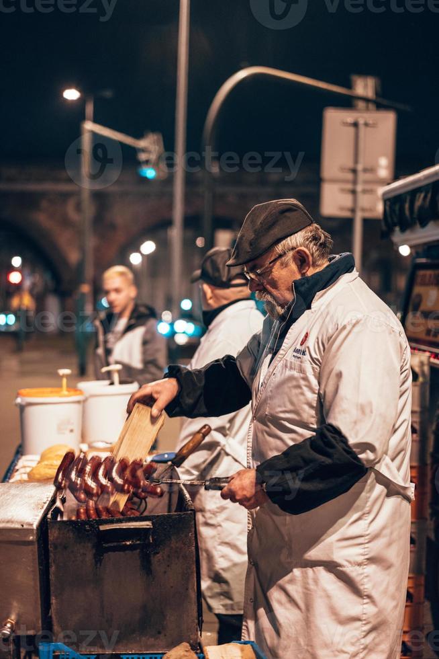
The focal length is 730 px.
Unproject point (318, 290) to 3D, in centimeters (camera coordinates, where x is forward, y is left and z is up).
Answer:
(259, -35, 14)

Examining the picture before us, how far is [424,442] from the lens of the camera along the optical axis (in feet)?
12.7

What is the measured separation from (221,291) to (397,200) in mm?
1327

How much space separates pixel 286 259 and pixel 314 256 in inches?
4.3

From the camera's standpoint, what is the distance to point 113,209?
37938 mm

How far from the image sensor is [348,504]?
2525mm

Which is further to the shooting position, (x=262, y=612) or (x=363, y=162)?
(x=363, y=162)

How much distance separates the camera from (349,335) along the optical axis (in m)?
2.40

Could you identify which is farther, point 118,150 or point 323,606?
point 118,150

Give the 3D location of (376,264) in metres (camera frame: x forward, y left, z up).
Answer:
(38.09, -8.17, 3.36)

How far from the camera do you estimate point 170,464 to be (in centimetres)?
318

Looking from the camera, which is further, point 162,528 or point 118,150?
point 118,150

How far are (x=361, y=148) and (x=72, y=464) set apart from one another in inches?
217

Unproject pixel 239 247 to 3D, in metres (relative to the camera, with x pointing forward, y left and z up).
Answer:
(2.61, -0.07, 0.29)

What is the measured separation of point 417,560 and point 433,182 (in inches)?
81.1

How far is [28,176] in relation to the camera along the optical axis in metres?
37.5

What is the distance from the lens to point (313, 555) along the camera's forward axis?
254 centimetres

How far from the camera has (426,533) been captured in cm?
401

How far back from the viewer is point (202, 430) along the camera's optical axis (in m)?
3.30

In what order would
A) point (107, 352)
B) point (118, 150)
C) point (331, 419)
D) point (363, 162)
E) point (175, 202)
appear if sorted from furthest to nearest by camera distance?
point (118, 150) > point (175, 202) > point (363, 162) > point (107, 352) > point (331, 419)

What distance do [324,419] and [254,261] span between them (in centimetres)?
61

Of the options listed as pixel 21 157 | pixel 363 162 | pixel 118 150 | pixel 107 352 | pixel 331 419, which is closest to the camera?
pixel 331 419

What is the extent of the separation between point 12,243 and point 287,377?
4140 centimetres
